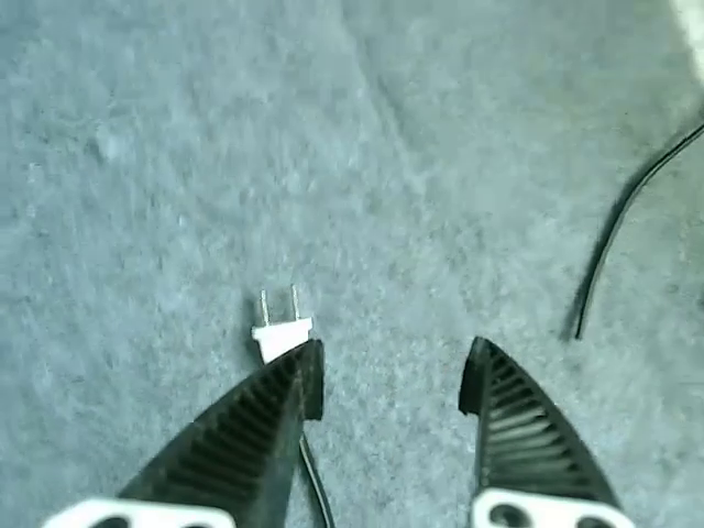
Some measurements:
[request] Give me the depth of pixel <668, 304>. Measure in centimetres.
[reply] 22.6 cm
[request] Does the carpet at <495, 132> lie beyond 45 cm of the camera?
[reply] no
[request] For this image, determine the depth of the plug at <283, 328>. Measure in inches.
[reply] 8.0 in
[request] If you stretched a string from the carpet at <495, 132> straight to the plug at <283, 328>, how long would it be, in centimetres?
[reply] 12.7 cm
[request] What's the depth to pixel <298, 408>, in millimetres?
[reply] 109 mm
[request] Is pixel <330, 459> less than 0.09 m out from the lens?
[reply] no
